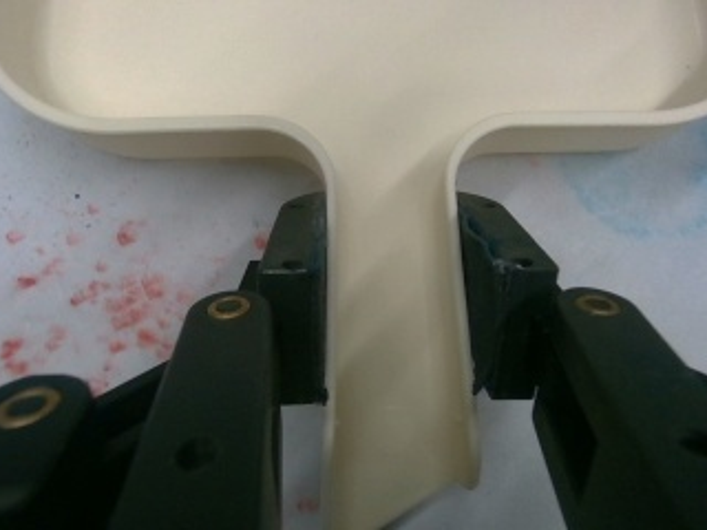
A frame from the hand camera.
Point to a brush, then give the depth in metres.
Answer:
I can't answer that: there isn't a brush in the photo.
Based on this photo, what's the distance between the spot at pixel (131, 316) and the spot at pixel (204, 129)?
Answer:
0.050 meters.
